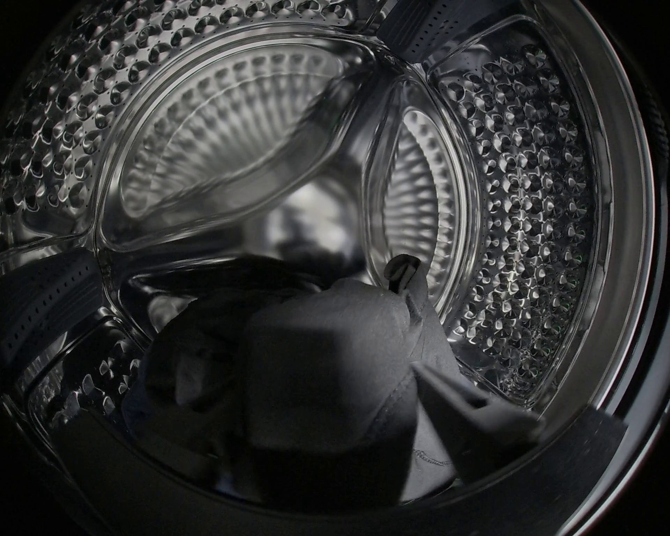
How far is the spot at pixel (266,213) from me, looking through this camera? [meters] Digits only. 0.141
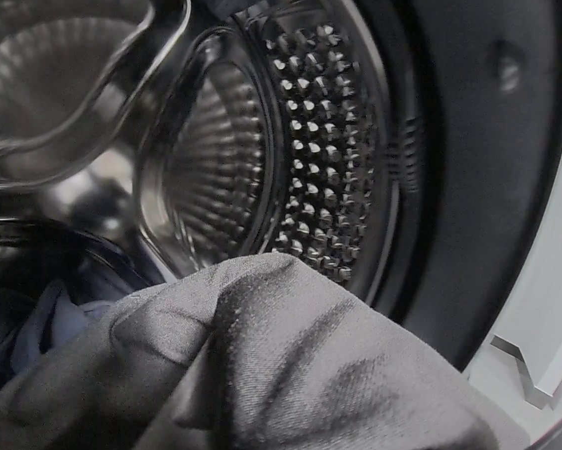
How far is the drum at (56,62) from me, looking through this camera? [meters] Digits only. 0.153
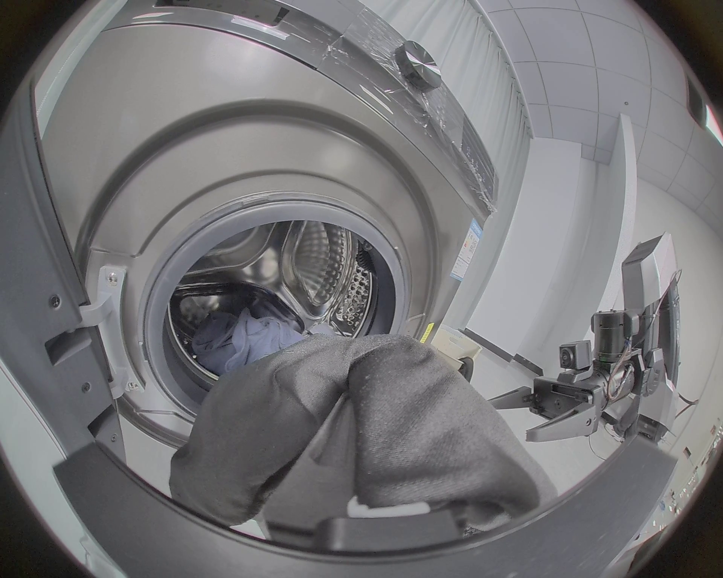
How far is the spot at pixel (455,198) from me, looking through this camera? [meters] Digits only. 0.244
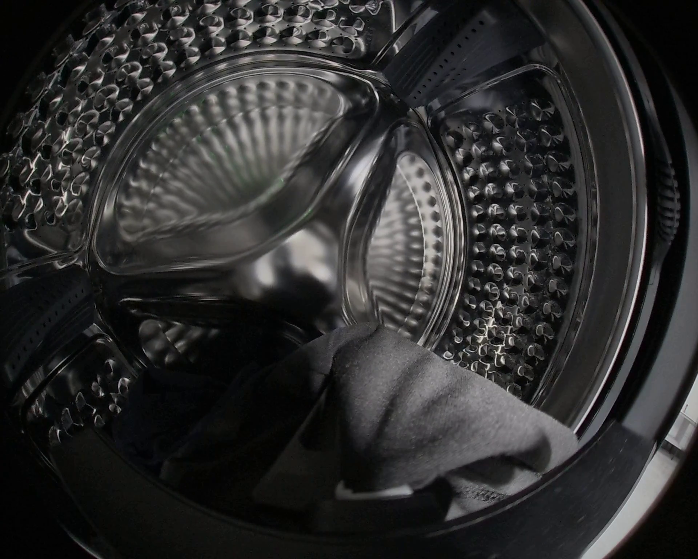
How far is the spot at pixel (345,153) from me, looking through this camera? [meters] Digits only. 0.169
